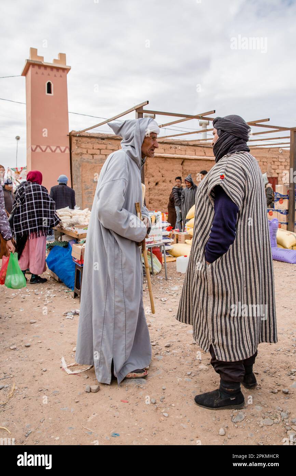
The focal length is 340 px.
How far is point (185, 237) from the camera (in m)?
7.797
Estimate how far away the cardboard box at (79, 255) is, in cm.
488.7
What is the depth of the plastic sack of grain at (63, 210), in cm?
668.8
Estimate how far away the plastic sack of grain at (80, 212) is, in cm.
660.2
